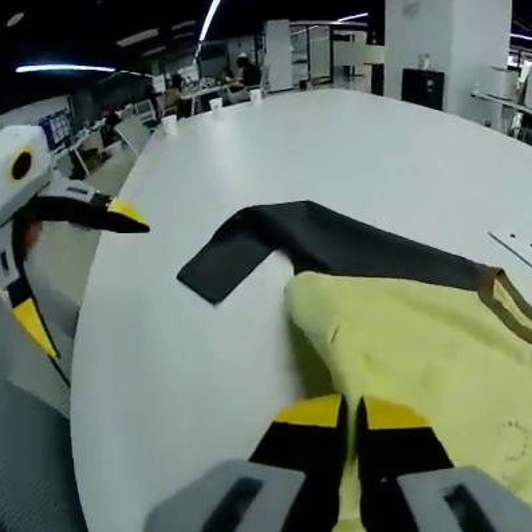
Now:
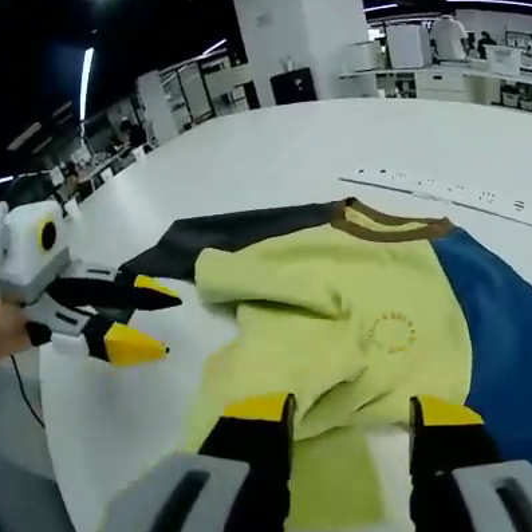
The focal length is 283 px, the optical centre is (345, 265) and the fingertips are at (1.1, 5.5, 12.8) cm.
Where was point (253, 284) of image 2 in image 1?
[384, 328]
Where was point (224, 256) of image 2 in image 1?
[356, 280]
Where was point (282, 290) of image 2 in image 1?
[413, 349]
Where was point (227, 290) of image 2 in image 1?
[346, 319]
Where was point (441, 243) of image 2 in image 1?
out of view
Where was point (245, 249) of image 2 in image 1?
[383, 281]
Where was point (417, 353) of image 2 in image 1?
[524, 467]
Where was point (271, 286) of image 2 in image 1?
[402, 339]
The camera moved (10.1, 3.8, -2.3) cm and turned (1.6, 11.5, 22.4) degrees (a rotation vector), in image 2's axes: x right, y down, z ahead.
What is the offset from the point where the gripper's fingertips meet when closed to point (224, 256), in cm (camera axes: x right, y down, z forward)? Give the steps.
In image 1: (356, 280)
Lens distortion: too large to triangulate
Depth ≈ 27.8 cm
Right of the camera ≈ -12.7 cm
Down from the camera ≈ -0.9 cm
From the fingertips = (right, down, depth) − fingertips = (-12.7, -0.9, 27.8) − (1.1, 5.5, 12.8) = (-13.8, -6.4, 15.0) cm
Would closing now pinch that exact spot? no
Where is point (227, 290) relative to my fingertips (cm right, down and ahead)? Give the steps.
In image 1: (346, 319)
Lens distortion: too large to triangulate
Depth ≈ 24.6 cm
Right of the camera ≈ -11.0 cm
Down from the camera ≈ 2.3 cm
From the fingertips = (right, down, depth) − fingertips = (-11.0, 2.3, 24.6) − (1.1, 5.5, 12.8) = (-12.1, -3.2, 11.8) cm
Would closing now pinch that exact spot? no
